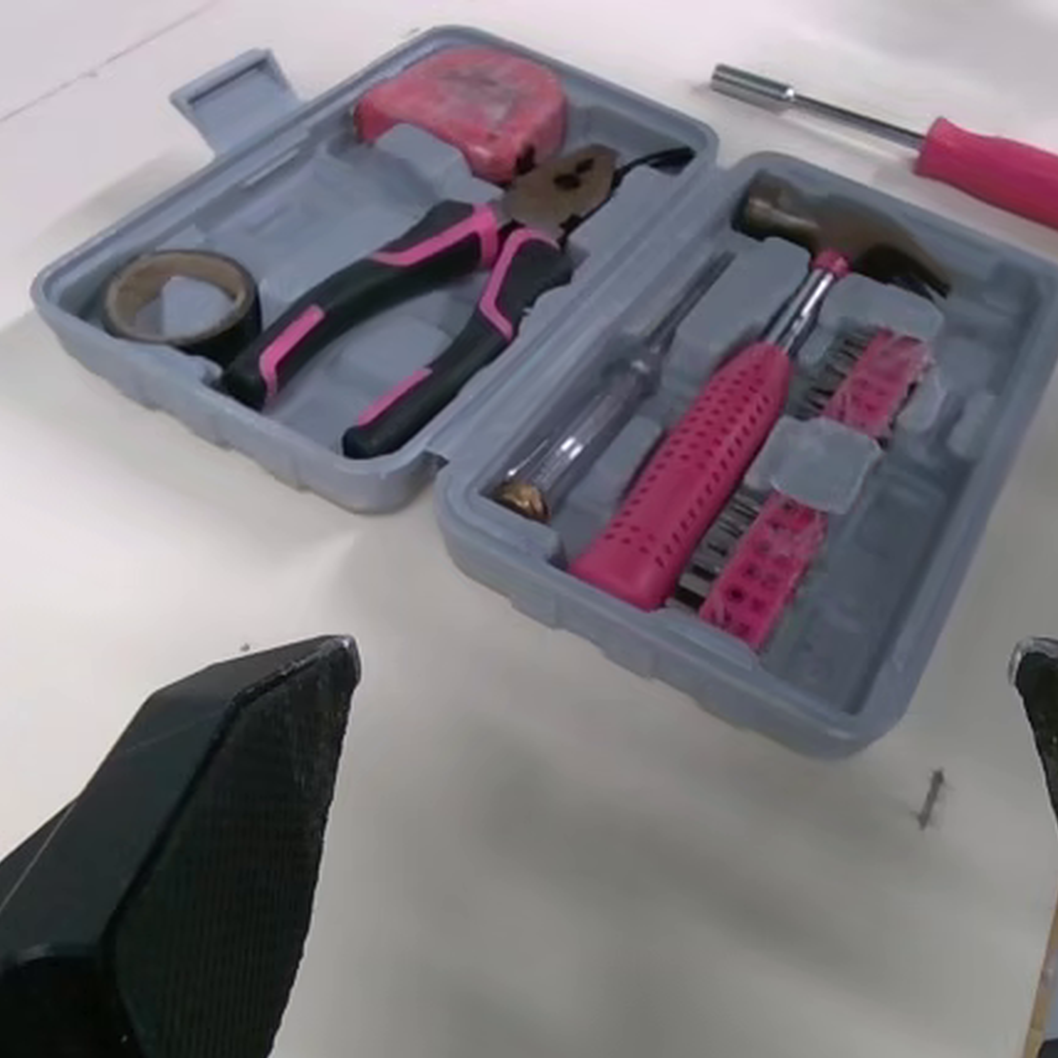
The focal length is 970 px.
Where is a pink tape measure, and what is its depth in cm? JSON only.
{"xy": [448, 102], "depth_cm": 32.4}
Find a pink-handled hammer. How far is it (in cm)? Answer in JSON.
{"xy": [700, 456], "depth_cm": 24.6}
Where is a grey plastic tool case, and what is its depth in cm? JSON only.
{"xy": [641, 619], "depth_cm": 21.4}
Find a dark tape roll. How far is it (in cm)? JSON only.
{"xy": [181, 295], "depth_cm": 26.9}
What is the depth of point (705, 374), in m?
0.271
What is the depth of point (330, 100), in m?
0.319
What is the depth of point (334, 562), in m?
0.232
